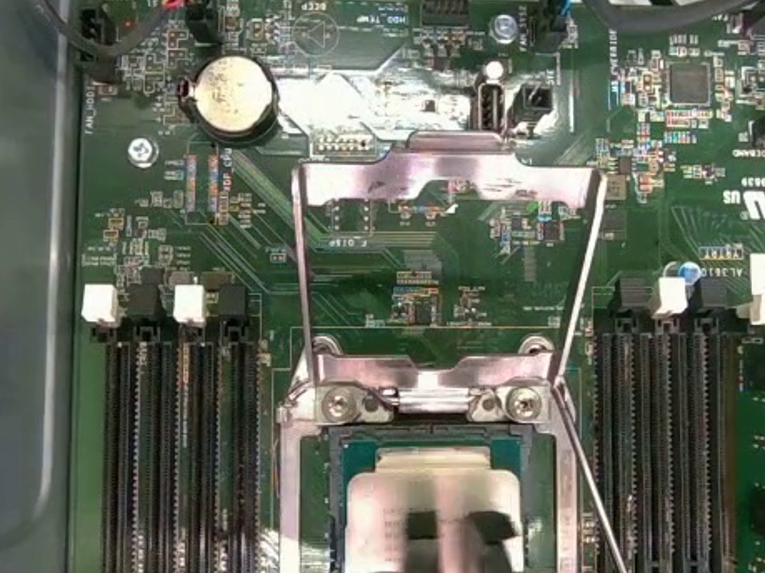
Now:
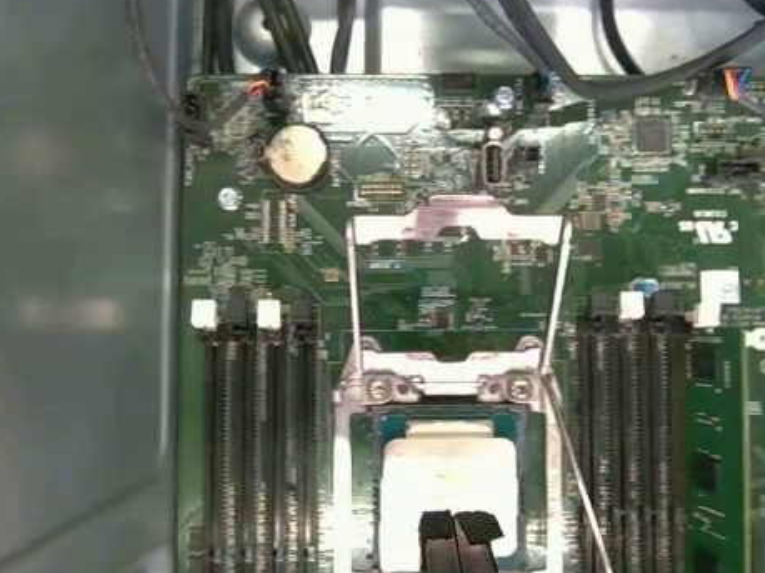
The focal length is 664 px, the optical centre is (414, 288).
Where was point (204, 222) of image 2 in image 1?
[109, 183]
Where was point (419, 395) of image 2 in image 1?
[392, 413]
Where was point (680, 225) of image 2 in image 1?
[725, 196]
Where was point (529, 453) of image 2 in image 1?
[535, 489]
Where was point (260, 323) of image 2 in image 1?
[178, 317]
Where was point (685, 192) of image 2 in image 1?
[731, 154]
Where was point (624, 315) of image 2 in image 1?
[661, 309]
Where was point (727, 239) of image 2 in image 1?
out of view
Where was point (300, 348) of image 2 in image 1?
[235, 351]
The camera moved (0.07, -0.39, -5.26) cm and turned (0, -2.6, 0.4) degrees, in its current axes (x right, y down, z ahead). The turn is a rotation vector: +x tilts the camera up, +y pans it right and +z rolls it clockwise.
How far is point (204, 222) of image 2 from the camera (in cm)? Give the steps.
In image 1: (109, 183)
Lens distortion: small
Without the rotation = (109, 183) rotated by (0, 2.6, -0.4) degrees = (144, 187)
Shift in x = 144 - 204 = -60 px
Pixels from centre = 144 - 414 = -270 px
Depth = (focal length · move right - pixels from centre · move ahead) / shift = (664 · 0.07 - (-270) · (-5.26)) / (-60) = (46.48 - 1420.2) / (-60) = -1373.72 / (-60) = 22.9 cm
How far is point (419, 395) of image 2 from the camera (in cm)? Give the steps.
In image 1: (392, 413)
Lens distortion: small
Without the rotation = (392, 413) rotated by (0, 2.6, -0.4) degrees = (423, 413)
Shift in y = 413 - 395 = 18 px
Pixels from centre = 413 - 288 = 125 px
Depth = (focal length · move down - pixels from centre · move ahead) / shift = (664 · (-0.39) - 125 · (-5.26)) / 18 = (-258.96 - (-657.5)) / 18 = 398.54 / 18 = 22.1 cm
